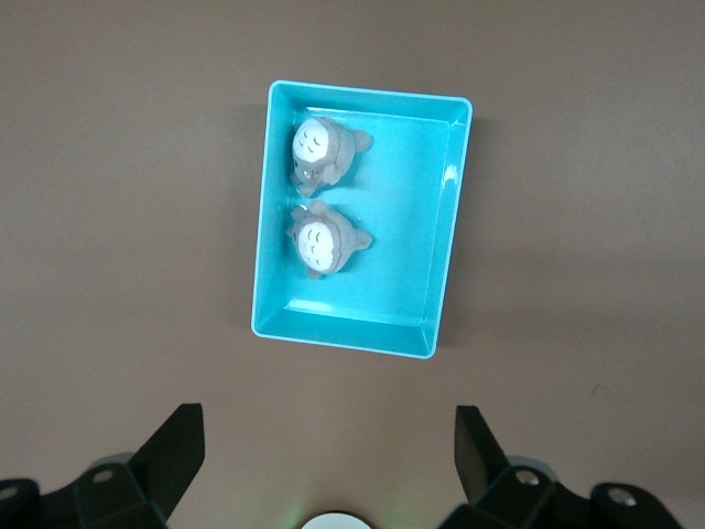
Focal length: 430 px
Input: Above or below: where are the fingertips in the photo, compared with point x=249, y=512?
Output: above
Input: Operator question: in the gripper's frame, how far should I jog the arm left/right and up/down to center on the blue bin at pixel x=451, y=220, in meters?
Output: right: 0.125 m, up: 0.089 m
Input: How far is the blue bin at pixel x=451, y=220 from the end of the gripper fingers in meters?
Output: approx. 0.396 m
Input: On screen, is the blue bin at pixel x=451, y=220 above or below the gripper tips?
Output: above
